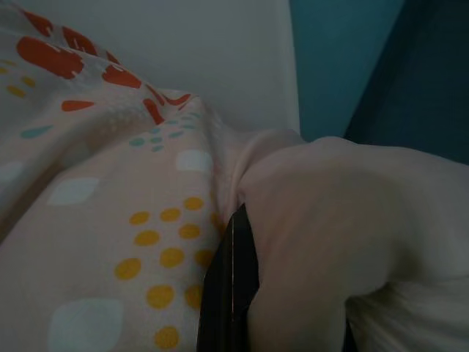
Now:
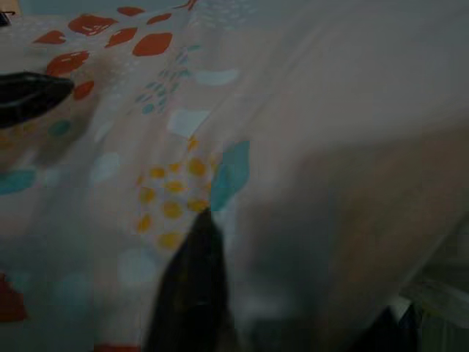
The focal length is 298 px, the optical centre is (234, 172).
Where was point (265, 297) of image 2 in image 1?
out of view
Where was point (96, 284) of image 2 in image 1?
out of view
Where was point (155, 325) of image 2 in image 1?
on the gripper
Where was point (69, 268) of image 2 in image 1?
out of view
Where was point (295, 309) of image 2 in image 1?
out of view
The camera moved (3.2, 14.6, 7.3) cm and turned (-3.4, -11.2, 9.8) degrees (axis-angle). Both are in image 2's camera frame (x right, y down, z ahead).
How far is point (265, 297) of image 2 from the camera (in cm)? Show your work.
Match in image 1: out of view, so can't triangulate
Estimated depth ≈ 6.9 cm
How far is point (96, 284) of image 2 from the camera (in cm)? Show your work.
Match in image 1: out of view, so can't triangulate
Estimated depth ≈ 10.5 cm
